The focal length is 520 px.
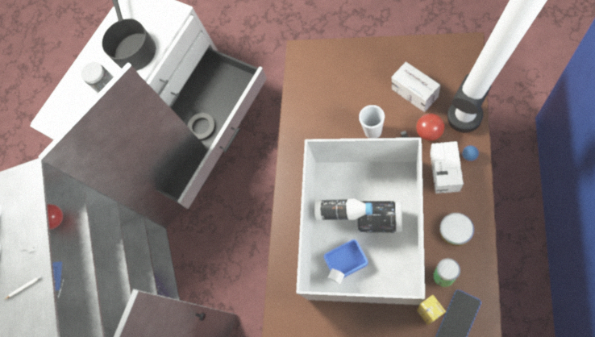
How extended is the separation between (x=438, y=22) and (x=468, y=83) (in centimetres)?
118.7

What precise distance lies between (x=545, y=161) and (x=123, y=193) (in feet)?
5.204

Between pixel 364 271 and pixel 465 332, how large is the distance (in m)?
0.294

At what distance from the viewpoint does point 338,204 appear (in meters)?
1.349

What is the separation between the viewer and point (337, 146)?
140.4 cm

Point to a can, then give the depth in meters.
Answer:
[447, 272], 1.243 meters

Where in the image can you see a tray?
(347, 258)

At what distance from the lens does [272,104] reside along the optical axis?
7.803ft

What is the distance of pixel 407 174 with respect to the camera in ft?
4.839

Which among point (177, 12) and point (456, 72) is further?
point (177, 12)

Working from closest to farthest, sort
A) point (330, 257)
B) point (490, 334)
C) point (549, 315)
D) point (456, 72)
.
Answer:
1. point (490, 334)
2. point (330, 257)
3. point (456, 72)
4. point (549, 315)

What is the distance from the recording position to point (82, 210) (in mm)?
1625

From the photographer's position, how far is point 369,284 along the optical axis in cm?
139.3

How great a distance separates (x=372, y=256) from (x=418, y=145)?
1.066 feet

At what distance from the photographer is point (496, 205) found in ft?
6.737

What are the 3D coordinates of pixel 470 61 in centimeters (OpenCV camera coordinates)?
(51.9, -32.1, 155.9)

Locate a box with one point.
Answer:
[430,309]

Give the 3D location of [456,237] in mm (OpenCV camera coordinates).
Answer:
(417, 181, 1363)

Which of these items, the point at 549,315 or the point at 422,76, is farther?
the point at 549,315

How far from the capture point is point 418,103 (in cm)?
151.1
